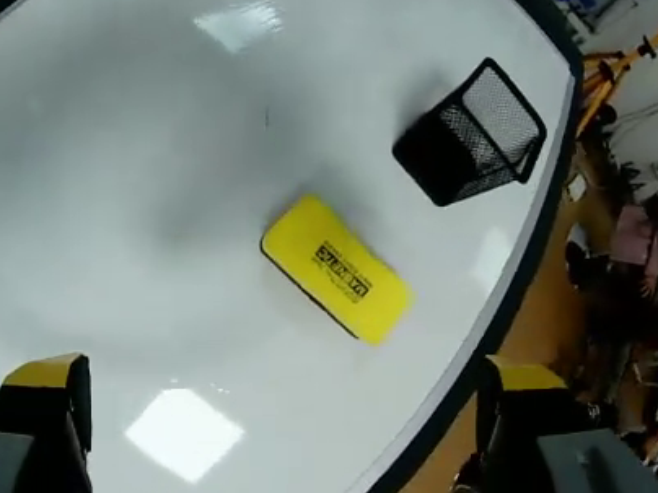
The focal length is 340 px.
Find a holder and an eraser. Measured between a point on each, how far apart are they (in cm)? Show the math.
Holder: pixel (469, 134), depth ~ 20.4 cm
Eraser: pixel (336, 270), depth ~ 22.4 cm
Gap across the image ~ 13.0 cm
Depth gap = 22.4 - 20.4 = 2.0 cm
Distance = sqrt(gap across the image**2 + depth gap**2) = sqrt(13.0**2 + 2.0**2) = 13.2 cm
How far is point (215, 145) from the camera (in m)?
0.252
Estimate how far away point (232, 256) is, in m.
0.238
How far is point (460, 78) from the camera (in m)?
0.326
